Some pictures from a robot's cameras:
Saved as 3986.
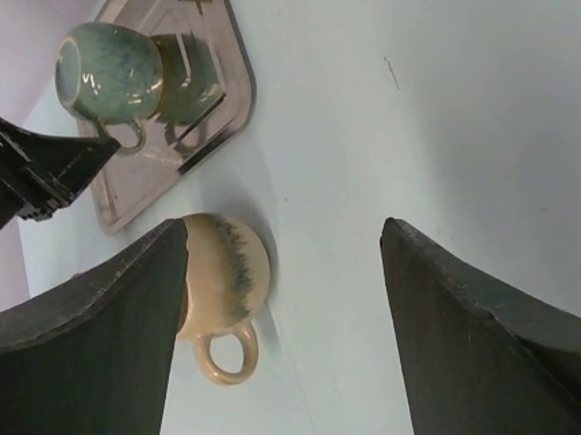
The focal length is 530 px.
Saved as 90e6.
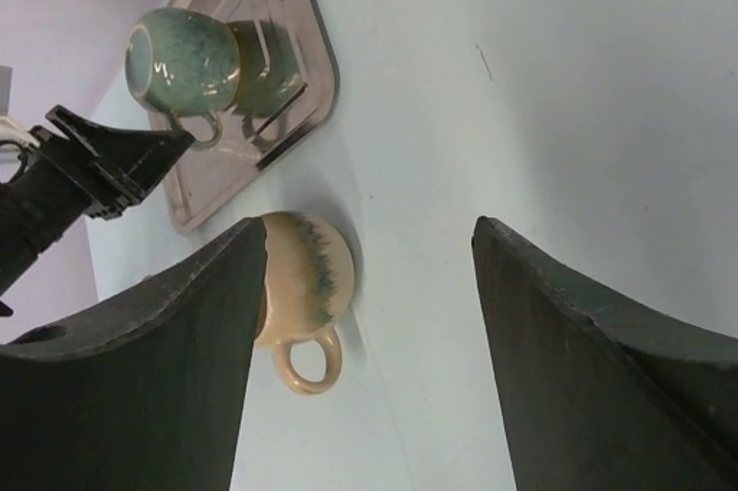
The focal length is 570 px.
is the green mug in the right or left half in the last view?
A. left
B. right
A
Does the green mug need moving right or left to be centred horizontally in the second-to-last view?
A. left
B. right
B
